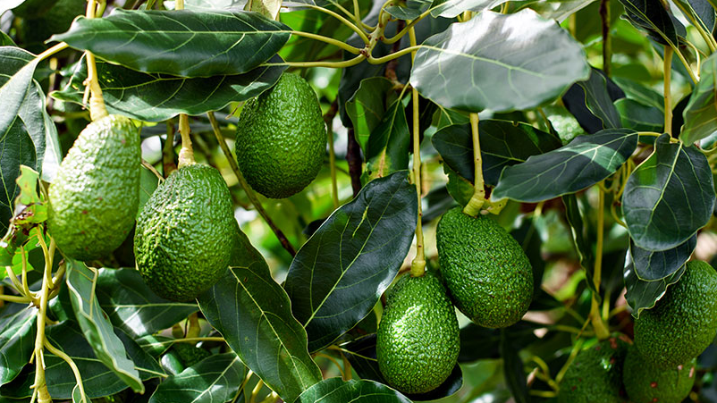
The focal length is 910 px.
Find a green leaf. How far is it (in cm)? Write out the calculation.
Pixel: (180, 41)
Edges: (53, 37), (285, 43)
Size in the image = sqrt((285 - 53)^2 + (43 - 37)^2) = 232 px
Real size ≈ 15.7 cm
Distance from the camera = focal length * real size / size in the image = 910 * 15.7 / 232 = 61.6 cm
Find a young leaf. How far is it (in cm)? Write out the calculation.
Pixel: (496, 62)
Edges: (410, 73), (584, 55)
Size in the image = sqrt((584 - 410)^2 + (73 - 55)^2) = 175 px
Real size ≈ 11.2 cm
Distance from the camera = focal length * real size / size in the image = 910 * 11.2 / 175 = 58.2 cm
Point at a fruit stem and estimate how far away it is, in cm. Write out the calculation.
Pixel: (478, 172)
Edges: (476, 113), (476, 215)
Size in the image = 215 - 113 = 102 px
Real size ≈ 8.1 cm
Distance from the camera = focal length * real size / size in the image = 910 * 8.1 / 102 = 72.3 cm
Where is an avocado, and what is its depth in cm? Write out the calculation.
Pixel: (96, 188)
Edges: (76, 258), (117, 115)
Size in the image = sqrt((117 - 76)^2 + (258 - 115)^2) = 149 px
Real size ≈ 9.1 cm
Distance from the camera = focal length * real size / size in the image = 910 * 9.1 / 149 = 55.6 cm
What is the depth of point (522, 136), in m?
0.761
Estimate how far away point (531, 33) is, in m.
0.587
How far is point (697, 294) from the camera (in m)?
0.706
